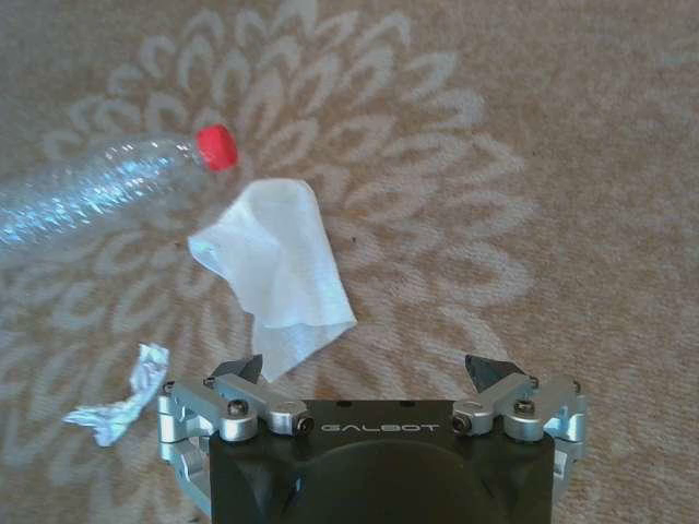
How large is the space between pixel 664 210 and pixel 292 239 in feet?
0.790

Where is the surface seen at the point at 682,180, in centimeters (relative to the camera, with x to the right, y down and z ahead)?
(21.4, -5.3, 26.8)

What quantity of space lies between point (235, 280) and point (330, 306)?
0.065 meters

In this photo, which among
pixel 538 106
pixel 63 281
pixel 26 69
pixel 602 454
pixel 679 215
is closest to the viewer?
pixel 602 454

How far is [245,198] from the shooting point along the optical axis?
28.1 cm

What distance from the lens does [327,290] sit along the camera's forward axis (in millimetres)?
290

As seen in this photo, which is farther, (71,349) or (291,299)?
(71,349)

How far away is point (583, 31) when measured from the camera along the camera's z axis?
0.315 metres

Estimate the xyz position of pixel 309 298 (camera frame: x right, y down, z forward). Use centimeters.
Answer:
(-2.3, 2.3, 29.0)

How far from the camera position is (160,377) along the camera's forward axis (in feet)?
0.942

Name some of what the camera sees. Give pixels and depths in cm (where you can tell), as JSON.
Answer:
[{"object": "crumpled white paper", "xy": [279, 263], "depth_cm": 29.9}, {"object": "smaller scrap", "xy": [118, 417], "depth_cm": 29.1}, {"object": "clear bottle", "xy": [104, 186]}]

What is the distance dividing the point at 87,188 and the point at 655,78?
0.455 meters

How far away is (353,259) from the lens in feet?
0.984

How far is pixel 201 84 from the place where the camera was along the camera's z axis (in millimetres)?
384

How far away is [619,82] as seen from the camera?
29.7cm

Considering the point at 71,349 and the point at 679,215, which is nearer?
the point at 679,215

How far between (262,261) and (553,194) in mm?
202

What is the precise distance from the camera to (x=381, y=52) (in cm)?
35.0
